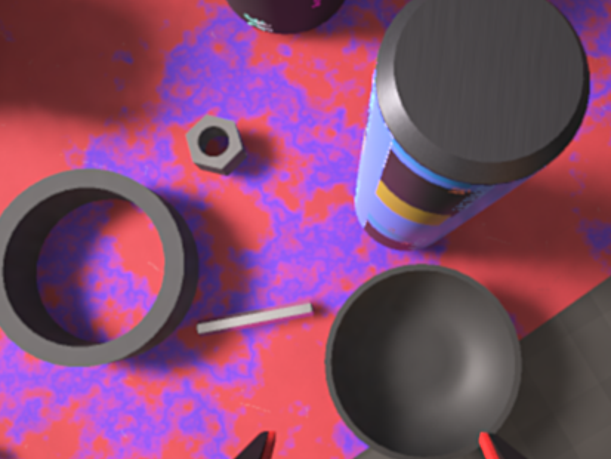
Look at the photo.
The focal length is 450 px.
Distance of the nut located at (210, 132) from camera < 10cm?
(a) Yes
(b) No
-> (b) No
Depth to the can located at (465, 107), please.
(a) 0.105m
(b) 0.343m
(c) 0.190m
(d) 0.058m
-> (a) 0.105m
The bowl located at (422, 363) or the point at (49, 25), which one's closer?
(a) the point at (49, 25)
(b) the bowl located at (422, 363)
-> (b) the bowl located at (422, 363)
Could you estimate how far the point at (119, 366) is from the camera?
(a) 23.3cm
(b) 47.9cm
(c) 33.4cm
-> (a) 23.3cm
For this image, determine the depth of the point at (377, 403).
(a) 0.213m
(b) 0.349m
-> (a) 0.213m
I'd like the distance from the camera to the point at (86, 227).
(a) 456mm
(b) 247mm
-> (b) 247mm
